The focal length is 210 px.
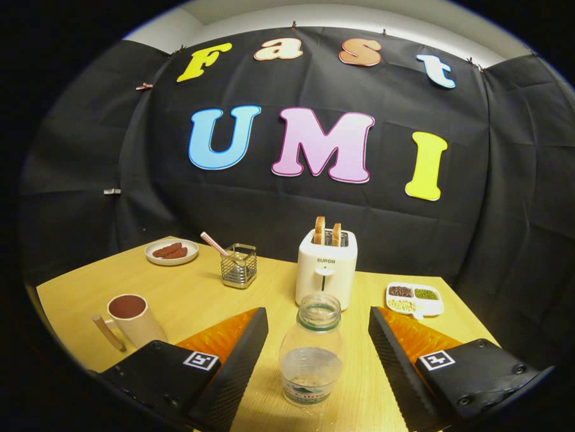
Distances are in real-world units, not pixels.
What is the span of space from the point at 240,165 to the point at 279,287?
0.530 m

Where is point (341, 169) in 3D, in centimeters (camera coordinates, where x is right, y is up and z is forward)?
(18.4, 18.7, 69.4)

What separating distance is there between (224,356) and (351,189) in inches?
27.43

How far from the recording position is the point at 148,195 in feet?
3.030

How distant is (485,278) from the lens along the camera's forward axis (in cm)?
54.0

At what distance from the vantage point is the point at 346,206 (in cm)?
70.8

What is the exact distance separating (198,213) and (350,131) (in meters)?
0.704

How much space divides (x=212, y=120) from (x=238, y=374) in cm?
94.4

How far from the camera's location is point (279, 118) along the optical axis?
2.350ft

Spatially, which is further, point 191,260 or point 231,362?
point 191,260

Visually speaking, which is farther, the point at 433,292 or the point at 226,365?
the point at 433,292

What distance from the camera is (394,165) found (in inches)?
25.93

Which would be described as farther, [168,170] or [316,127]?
[168,170]

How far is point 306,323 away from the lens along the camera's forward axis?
4.97 inches

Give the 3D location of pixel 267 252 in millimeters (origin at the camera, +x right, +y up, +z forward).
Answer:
(-79, -158, 797)

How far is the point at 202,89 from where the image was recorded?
0.774 m

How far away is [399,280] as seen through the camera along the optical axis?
54.5cm

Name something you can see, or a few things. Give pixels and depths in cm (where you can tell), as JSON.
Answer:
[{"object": "uncapped clear plastic bottle", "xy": [311, 351]}, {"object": "white toaster", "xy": [325, 275], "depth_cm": 37.4}]
